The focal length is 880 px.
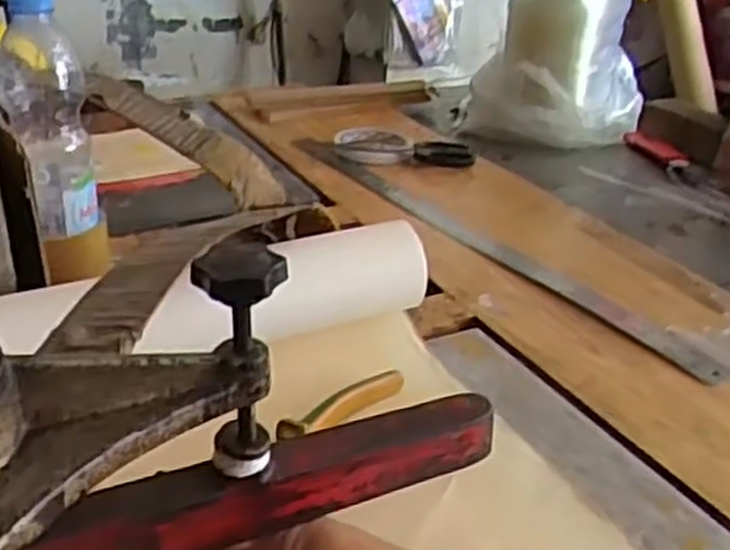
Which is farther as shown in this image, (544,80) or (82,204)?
(544,80)

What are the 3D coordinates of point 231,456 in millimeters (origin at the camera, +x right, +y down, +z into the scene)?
(-57, 77, 376)

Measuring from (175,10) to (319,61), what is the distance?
30.6 cm

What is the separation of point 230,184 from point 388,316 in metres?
0.205

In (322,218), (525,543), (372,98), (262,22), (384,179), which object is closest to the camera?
(525,543)

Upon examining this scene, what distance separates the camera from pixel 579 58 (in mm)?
1162

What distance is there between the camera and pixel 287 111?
1204 millimetres

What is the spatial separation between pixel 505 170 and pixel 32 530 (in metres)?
0.806

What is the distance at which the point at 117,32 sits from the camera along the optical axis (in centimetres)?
168.1

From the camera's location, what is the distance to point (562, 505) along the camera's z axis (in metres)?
0.506

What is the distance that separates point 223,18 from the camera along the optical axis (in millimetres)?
1765

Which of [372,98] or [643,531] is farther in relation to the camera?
[372,98]

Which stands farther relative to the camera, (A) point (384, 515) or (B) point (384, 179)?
(B) point (384, 179)

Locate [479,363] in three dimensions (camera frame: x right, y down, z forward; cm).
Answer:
(8.4, 6.5, 64.8)

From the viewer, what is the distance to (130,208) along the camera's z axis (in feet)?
3.022

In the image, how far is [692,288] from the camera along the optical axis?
0.774 meters

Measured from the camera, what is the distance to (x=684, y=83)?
202.6 cm

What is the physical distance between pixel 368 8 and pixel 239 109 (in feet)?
2.065

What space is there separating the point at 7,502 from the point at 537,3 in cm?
100.4

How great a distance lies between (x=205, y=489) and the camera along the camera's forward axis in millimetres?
370

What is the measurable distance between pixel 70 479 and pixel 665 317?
544mm

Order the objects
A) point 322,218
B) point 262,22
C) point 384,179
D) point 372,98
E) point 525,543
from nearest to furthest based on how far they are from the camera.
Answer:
point 525,543
point 322,218
point 384,179
point 372,98
point 262,22

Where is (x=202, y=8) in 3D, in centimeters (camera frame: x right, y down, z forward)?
(-32.0, -52.6, 174.4)
